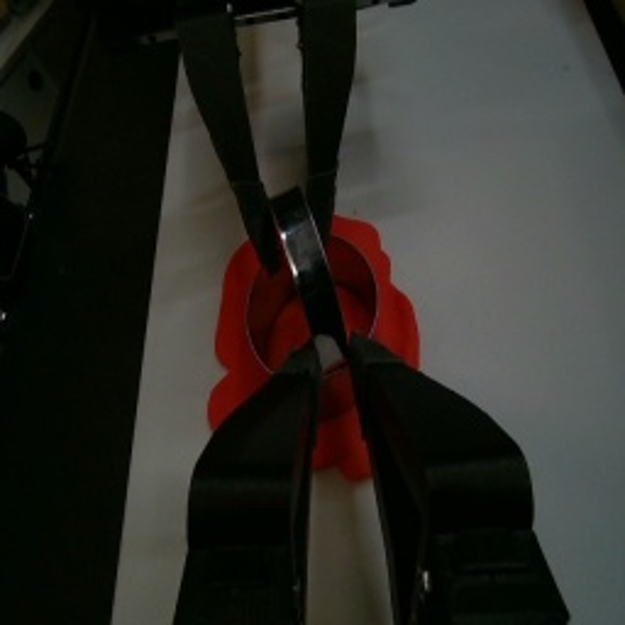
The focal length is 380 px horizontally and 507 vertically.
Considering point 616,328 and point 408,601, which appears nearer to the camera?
point 408,601

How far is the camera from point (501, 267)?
0.206 metres

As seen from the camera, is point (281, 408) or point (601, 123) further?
point (601, 123)

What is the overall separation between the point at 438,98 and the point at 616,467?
0.610ft

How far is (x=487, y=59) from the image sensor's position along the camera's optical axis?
0.257 m

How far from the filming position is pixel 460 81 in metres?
0.254

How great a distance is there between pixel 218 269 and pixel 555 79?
232 millimetres

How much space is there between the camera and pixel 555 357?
0.185 m

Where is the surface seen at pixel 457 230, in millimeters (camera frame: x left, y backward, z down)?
(-83, -217, -35)

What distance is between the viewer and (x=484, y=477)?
2.79 inches

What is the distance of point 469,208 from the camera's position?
0.221 m

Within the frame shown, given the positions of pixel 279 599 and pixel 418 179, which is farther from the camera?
pixel 418 179

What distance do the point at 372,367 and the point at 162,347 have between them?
155 millimetres

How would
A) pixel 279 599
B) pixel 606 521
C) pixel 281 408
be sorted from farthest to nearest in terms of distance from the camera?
pixel 606 521 → pixel 281 408 → pixel 279 599

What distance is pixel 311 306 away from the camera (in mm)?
133

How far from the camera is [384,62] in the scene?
271 mm

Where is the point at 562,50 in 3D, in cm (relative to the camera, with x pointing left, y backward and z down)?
(-16.4, -24.8, -12.9)

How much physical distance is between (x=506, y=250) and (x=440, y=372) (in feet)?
0.216

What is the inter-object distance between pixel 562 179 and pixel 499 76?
0.233 ft

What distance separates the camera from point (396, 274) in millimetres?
214

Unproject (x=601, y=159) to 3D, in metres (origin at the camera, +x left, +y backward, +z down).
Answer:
(-0.166, -0.217, -0.066)

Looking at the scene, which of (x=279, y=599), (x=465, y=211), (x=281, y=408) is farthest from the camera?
(x=465, y=211)
